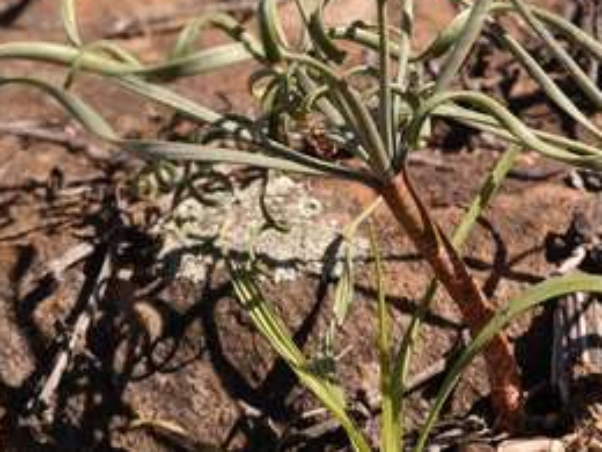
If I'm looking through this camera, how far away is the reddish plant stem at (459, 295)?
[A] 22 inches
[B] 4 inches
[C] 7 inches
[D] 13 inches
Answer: [D]
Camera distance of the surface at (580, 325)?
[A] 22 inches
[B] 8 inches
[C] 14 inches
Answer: [C]
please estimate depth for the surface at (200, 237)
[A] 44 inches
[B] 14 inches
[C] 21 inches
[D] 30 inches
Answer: [B]
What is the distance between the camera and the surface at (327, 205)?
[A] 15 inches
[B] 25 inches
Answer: [A]
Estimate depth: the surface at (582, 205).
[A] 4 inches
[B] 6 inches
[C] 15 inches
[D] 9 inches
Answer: [C]
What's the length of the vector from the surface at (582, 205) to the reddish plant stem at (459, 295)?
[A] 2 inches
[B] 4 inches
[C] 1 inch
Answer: [A]
